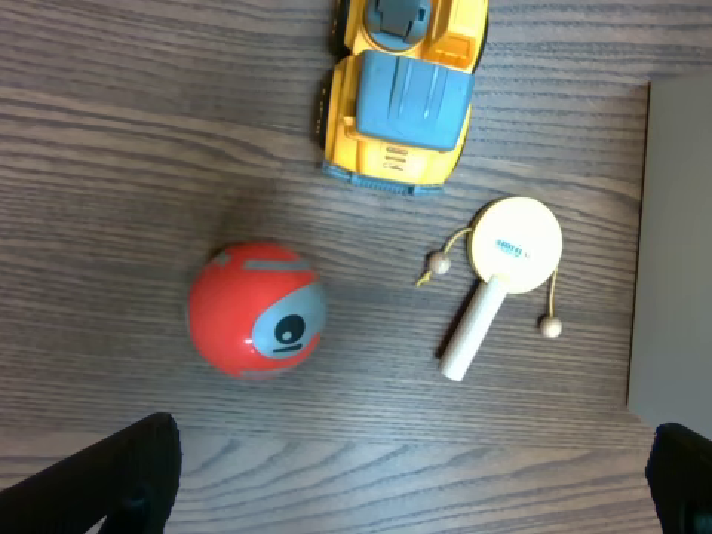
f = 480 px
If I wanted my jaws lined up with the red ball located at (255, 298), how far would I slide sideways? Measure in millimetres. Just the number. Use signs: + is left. 62
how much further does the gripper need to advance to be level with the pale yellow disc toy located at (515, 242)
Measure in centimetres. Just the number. 15.7
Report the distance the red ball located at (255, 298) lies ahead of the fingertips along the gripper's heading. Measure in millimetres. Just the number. 91
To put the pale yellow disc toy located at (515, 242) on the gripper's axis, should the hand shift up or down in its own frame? down
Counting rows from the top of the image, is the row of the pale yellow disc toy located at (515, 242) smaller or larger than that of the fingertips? smaller
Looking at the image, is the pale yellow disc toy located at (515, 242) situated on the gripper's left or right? right
